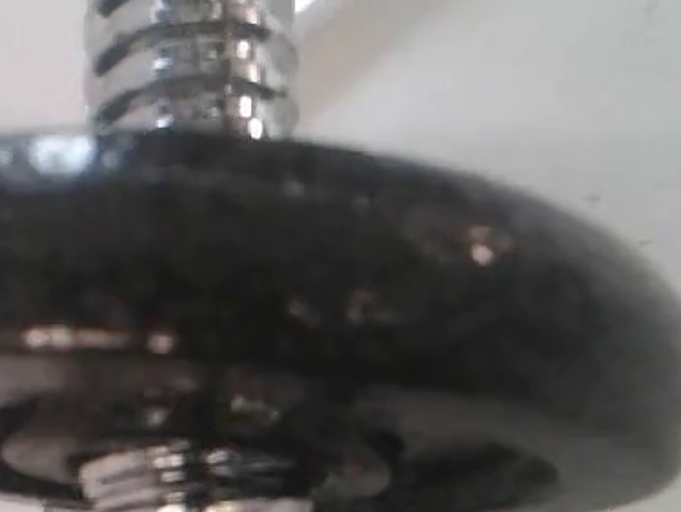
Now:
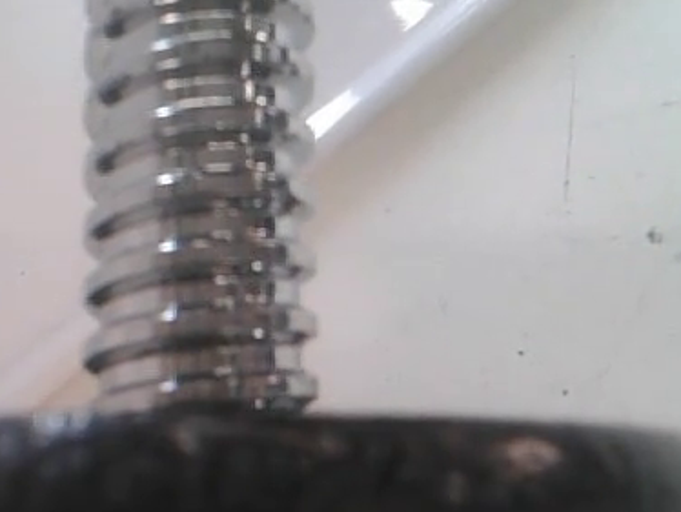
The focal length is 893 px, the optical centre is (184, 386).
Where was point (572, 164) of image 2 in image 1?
out of view
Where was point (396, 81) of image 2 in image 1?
out of view
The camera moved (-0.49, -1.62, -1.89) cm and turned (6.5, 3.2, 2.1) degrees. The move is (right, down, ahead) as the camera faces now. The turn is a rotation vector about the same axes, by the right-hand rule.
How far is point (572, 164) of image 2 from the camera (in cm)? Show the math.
In image 1: out of view, so can't triangulate
Depth ≈ 18.6 cm
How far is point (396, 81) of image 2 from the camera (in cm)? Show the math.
In image 1: out of view, so can't triangulate
Depth ≈ 20.6 cm
